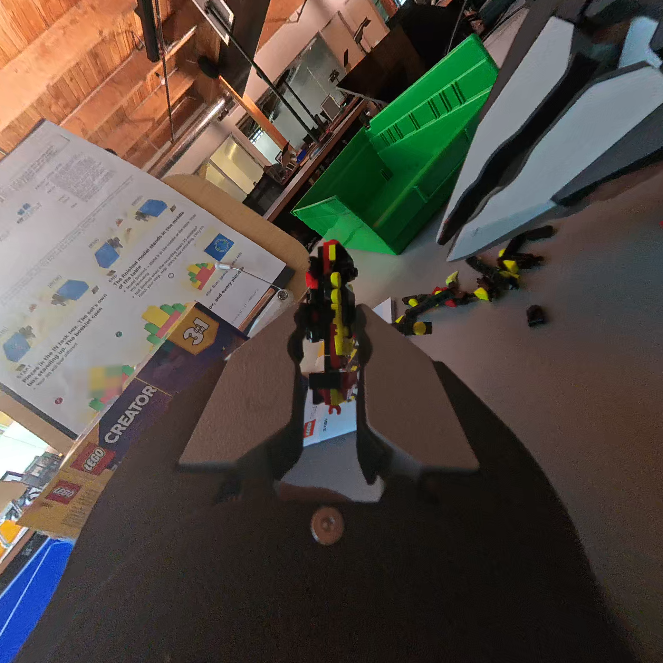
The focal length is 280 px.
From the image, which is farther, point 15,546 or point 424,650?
point 15,546

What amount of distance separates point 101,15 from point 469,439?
5.341m

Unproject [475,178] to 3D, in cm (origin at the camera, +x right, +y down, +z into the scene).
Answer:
(7.7, -8.2, 14.9)

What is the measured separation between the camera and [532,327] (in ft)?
0.532

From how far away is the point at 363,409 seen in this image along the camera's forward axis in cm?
7.7

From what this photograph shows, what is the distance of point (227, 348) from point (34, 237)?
0.313 meters

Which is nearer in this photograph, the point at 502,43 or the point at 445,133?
the point at 445,133

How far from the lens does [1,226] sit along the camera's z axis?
0.350 m

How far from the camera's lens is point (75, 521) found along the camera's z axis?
0.210 m

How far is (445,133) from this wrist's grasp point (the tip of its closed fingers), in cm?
38.5

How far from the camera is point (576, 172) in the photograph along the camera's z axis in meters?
0.110

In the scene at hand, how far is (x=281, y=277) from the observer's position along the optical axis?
0.345m

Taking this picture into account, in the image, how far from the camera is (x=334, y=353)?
13.4cm

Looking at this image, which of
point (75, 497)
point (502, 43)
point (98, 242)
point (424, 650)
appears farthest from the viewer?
point (502, 43)

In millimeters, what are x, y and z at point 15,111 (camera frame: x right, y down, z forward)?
(-3299, -2291, 2899)

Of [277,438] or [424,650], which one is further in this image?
[277,438]

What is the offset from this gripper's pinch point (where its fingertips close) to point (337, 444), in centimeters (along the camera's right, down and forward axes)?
(0.5, 10.3, 6.5)

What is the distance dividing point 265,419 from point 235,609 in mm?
38

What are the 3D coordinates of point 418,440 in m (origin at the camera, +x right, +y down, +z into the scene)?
(0.022, 0.027, 0.069)

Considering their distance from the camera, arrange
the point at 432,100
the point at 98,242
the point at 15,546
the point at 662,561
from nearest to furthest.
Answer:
the point at 662,561 < the point at 98,242 < the point at 432,100 < the point at 15,546

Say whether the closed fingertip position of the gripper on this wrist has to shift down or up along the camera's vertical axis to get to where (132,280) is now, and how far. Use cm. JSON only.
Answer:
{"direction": "up", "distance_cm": 4.4}

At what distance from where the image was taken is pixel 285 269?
1.139ft

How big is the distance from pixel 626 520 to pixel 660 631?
0.091 ft

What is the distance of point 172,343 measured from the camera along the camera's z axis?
228mm

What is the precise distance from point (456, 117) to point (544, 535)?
452mm

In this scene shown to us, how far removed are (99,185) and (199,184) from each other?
0.417ft

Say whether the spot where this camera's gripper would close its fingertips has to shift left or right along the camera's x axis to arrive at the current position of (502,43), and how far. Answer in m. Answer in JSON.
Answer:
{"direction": "right", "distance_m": 0.286}
